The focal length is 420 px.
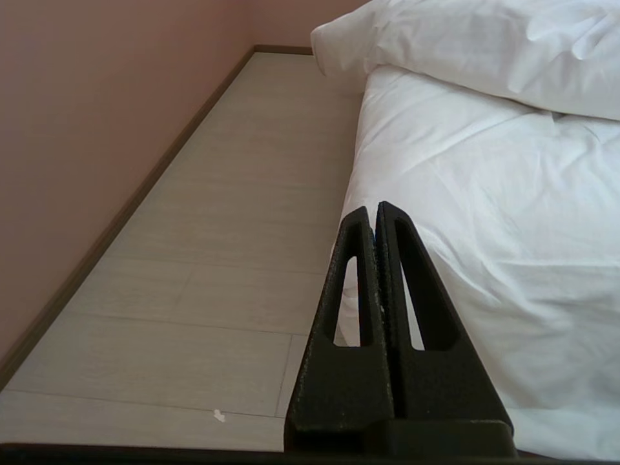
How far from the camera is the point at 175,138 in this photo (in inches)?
61.00

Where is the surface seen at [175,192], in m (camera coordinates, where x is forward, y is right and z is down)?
(1.370, -0.428, -0.129)

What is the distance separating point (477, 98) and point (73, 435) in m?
0.897

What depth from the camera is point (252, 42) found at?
93.26 inches

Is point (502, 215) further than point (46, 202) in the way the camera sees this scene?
No

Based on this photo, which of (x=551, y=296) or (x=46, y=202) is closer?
(x=551, y=296)

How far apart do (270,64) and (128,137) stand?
4.022 feet

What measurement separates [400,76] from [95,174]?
844 millimetres

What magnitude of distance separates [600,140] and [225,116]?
5.049 feet

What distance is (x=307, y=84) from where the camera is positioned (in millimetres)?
2060

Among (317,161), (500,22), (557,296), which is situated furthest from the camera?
(317,161)

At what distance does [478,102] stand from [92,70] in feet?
3.160

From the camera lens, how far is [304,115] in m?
1.782

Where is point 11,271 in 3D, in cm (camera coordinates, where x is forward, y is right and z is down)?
(88.1, -60.4, 8.0)

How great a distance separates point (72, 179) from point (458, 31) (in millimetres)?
915

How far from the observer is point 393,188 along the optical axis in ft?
1.411

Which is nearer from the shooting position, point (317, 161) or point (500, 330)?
point (500, 330)

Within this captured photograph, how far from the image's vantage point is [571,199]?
1.289 ft

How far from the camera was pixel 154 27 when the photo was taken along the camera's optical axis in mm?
1350

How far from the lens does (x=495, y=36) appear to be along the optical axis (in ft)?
1.710

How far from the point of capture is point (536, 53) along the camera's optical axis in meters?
0.474

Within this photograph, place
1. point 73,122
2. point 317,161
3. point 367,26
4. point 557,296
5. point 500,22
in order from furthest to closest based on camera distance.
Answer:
point 317,161
point 73,122
point 367,26
point 500,22
point 557,296

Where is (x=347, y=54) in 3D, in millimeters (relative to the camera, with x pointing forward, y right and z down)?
(800, 73, -340)
